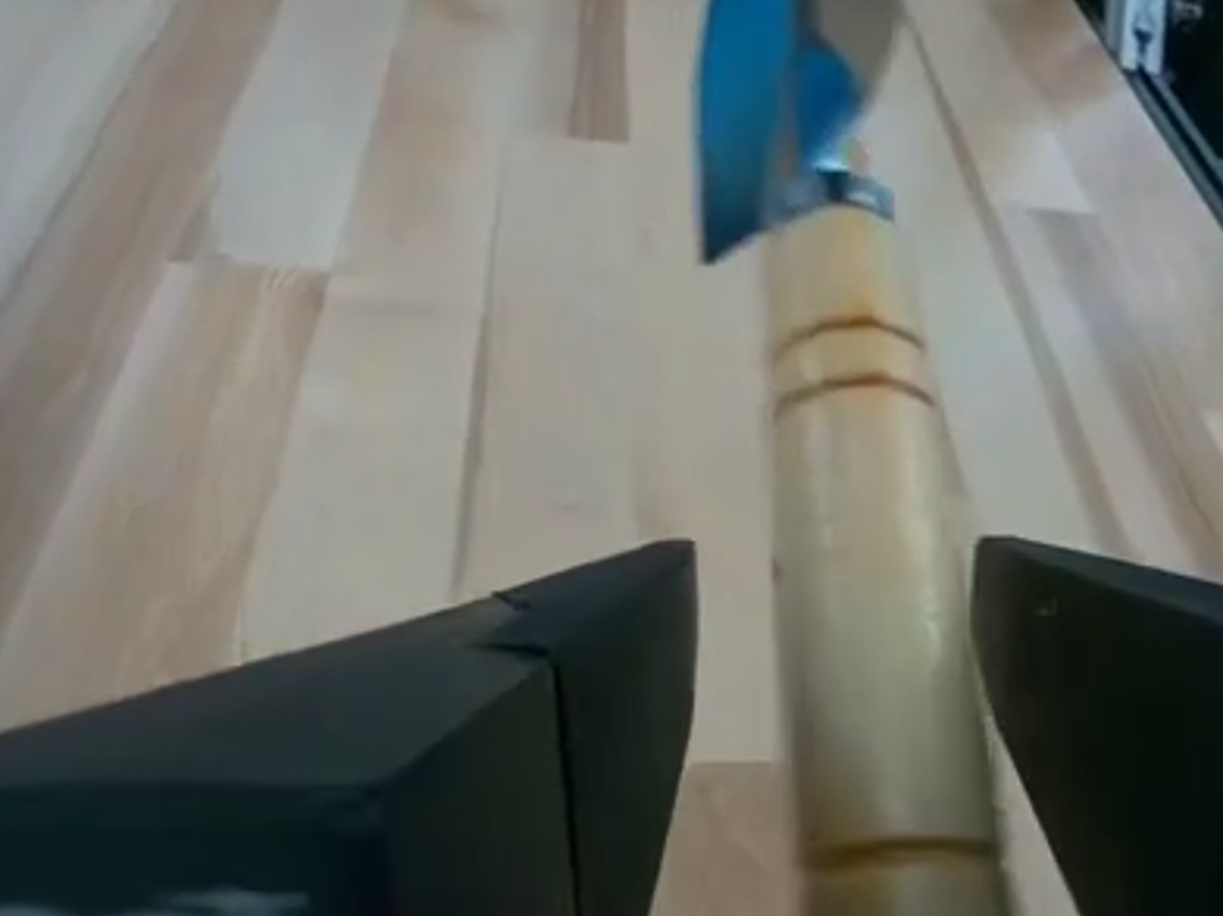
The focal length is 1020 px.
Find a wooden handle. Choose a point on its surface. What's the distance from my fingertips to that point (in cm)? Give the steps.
Where the fingertips would meet: at (842, 590), depth ~ 11.0 cm
Wooden handle: at (899, 823), depth ~ 8.0 cm
Ahead = object depth - fingertip depth = 8.0 - 11.0 = -3.0 cm
Right of the fingertips ~ 0.2 cm
Down from the fingertips ~ 1.3 cm
Total distance = sqrt(ahead**2 + right**2 + down**2) = sqrt((-3.0)**2 + 0.2**2 + 1.3**2) = 3.3 cm
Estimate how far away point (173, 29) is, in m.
0.358
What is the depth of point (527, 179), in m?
0.336
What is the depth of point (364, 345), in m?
0.274
